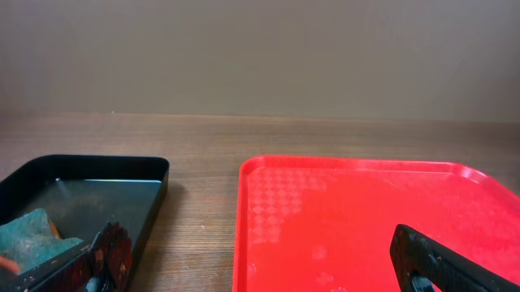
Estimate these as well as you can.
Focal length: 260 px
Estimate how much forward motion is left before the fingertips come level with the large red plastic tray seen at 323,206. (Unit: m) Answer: 0.218 meters
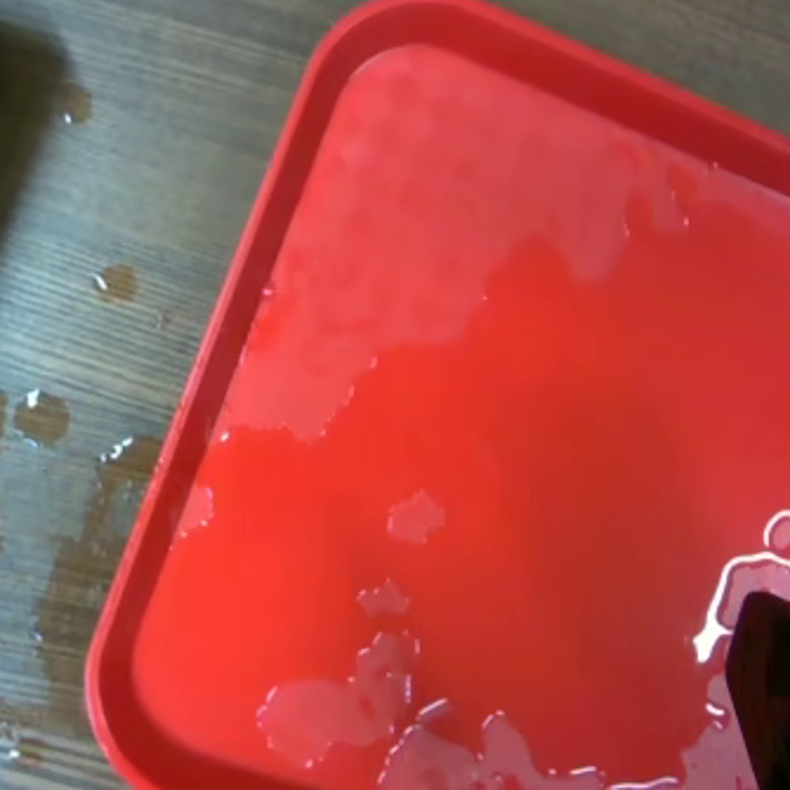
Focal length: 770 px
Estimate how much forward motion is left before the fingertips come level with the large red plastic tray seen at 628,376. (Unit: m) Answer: 0.190 meters
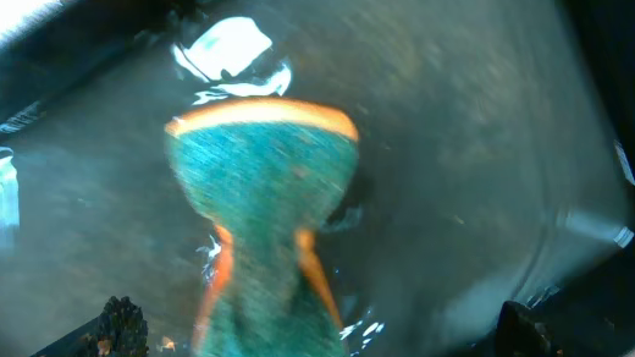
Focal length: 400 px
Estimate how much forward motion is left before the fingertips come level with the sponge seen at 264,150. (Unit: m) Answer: 0.032 meters
